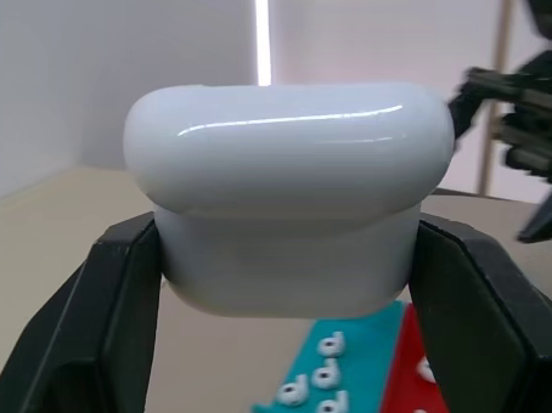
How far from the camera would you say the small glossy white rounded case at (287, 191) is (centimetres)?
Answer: 7.5 centimetres
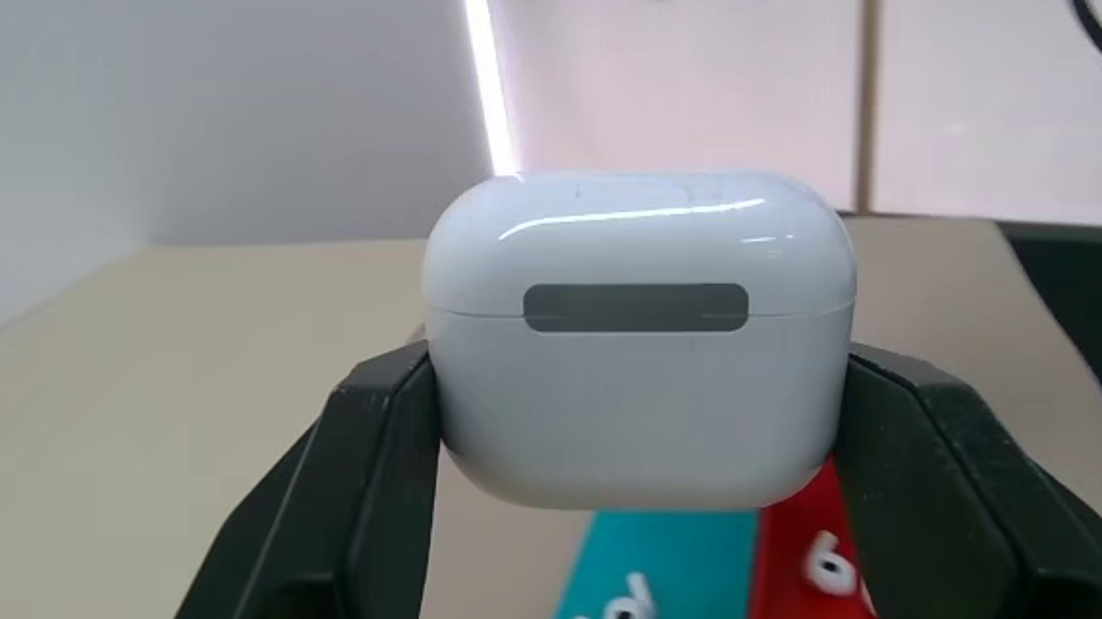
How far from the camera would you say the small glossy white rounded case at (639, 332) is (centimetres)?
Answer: 8.6 centimetres
